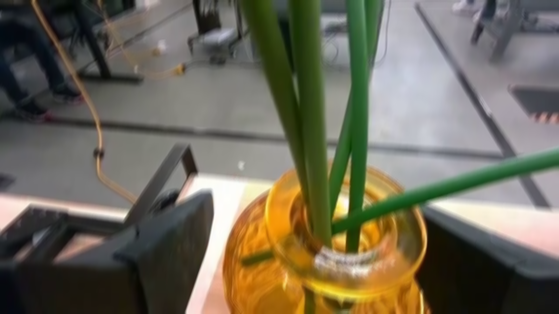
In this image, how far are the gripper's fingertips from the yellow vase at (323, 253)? 2.8 cm away.
